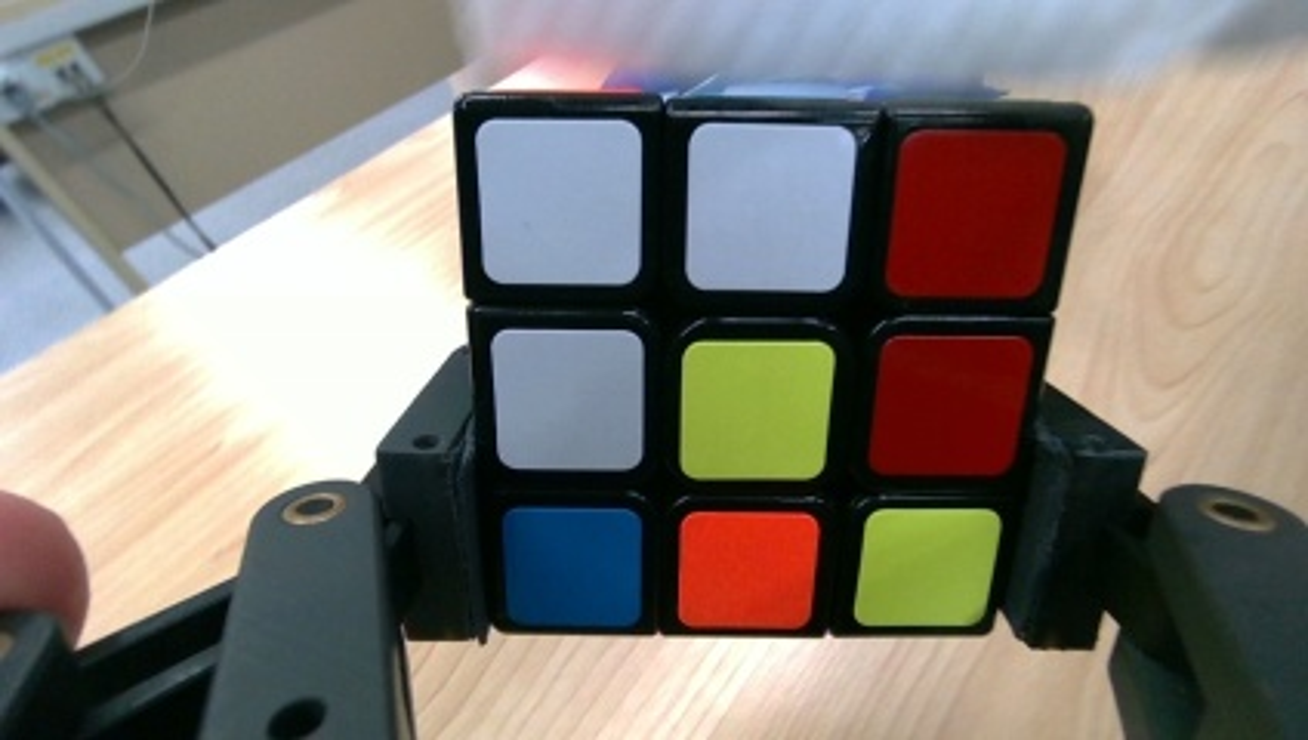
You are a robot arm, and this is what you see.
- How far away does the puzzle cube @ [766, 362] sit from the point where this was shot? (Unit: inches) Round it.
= 3
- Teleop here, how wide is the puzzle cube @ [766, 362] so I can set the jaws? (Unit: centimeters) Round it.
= 6
